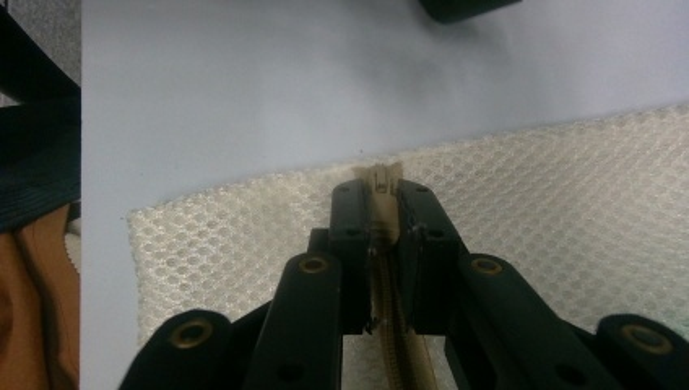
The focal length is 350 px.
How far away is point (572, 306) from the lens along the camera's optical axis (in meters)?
0.108

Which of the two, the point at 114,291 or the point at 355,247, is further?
the point at 114,291

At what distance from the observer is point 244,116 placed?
0.424 ft

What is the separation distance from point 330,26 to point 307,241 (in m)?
0.083

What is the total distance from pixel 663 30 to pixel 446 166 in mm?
97

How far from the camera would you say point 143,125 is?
0.428 ft

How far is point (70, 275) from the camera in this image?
18.2cm

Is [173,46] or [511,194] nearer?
[511,194]

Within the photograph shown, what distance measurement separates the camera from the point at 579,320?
4.19 inches

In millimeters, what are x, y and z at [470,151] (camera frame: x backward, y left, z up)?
(-121, -44, 15)

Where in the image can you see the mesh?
[567, 187]

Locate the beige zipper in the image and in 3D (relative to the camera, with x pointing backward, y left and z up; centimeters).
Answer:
(377, 174), at (-10.4, -1.0, 0.6)

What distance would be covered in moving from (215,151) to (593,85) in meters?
0.138

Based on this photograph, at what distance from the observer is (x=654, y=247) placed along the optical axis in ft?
0.358

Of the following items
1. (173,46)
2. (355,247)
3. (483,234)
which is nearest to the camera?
(355,247)

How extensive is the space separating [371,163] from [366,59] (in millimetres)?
41

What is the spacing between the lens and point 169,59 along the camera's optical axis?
0.136 m

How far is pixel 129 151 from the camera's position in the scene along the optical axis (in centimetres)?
12.8

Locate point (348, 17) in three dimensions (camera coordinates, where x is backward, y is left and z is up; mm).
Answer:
(-137, -2, 69)
